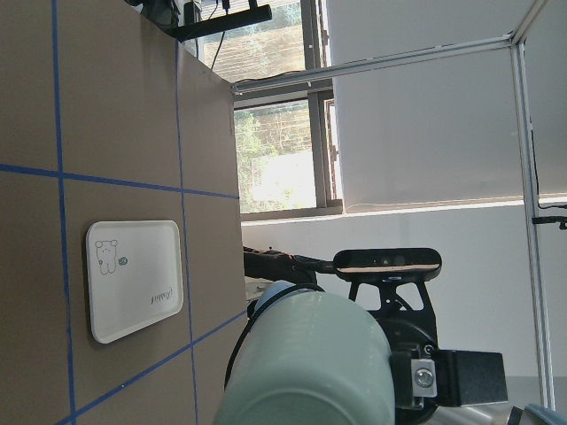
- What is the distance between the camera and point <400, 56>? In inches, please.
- 51.0 inches.
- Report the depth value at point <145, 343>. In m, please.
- 0.875 metres.
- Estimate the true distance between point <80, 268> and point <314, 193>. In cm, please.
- 216.2 centimetres.
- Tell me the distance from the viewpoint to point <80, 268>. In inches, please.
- 28.0 inches.
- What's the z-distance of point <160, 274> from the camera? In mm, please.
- 942 millimetres.
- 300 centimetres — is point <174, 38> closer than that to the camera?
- Yes.
